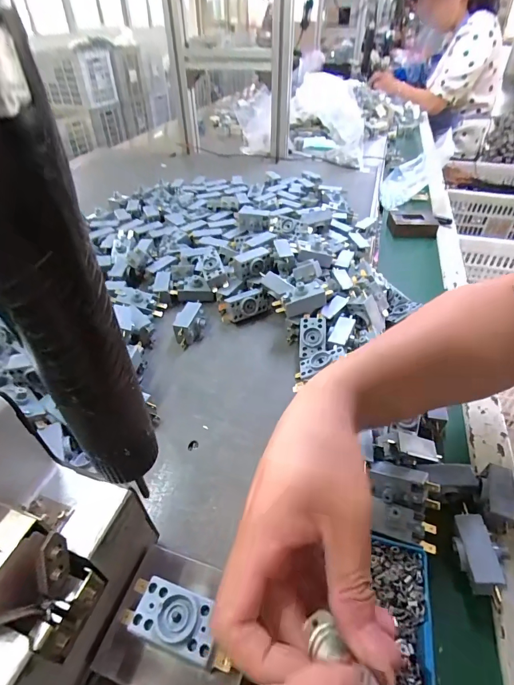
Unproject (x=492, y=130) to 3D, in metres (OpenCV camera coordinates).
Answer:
(1.264, -1.138, 1.945)

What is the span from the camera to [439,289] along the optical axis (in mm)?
702

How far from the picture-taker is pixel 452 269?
0.993 m

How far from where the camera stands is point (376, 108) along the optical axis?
3.663ft

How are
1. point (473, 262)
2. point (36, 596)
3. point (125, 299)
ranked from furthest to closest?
point (473, 262)
point (125, 299)
point (36, 596)

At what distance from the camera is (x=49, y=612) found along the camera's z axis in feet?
0.573

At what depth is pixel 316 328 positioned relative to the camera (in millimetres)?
385

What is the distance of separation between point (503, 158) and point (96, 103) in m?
2.301

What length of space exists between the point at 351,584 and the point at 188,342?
309mm

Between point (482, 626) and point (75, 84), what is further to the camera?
point (75, 84)

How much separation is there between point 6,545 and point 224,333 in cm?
29.8

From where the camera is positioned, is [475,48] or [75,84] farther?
[75,84]

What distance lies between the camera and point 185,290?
0.465 m

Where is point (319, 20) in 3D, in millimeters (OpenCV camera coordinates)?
(299, -1554, 1747)

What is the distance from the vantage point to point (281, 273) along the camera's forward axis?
18.76 inches

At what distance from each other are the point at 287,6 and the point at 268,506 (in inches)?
35.96

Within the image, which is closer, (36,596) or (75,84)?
(36,596)

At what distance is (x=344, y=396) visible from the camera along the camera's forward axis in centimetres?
20.6

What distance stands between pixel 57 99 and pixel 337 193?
220.3cm

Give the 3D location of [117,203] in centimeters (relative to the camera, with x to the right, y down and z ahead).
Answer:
(-26.0, -25.9, 67.5)

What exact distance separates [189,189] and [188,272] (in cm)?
29.8

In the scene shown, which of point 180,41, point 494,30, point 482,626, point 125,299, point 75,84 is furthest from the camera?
point 75,84

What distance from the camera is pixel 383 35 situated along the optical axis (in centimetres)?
215.5
